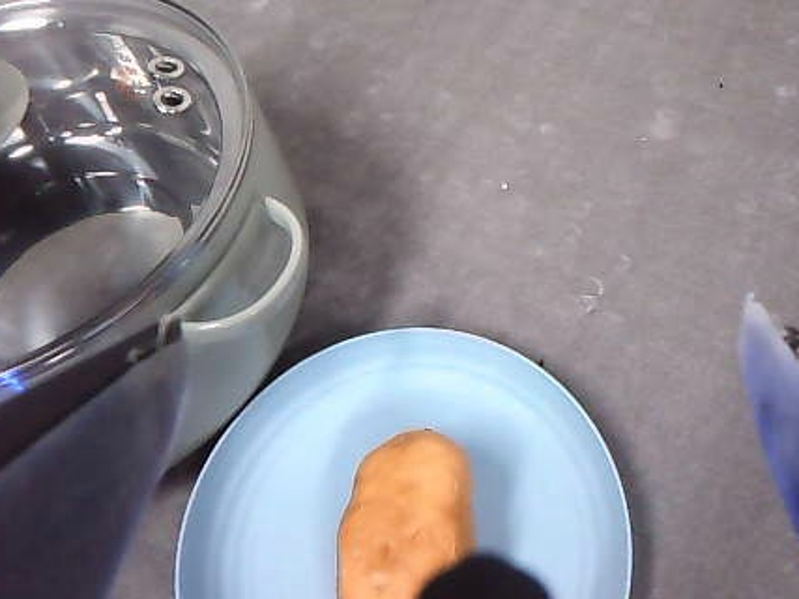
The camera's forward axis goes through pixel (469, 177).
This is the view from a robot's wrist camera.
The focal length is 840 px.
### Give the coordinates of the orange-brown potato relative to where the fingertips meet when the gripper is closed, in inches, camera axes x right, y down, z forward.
(-1.0, 4.5, 8.2)

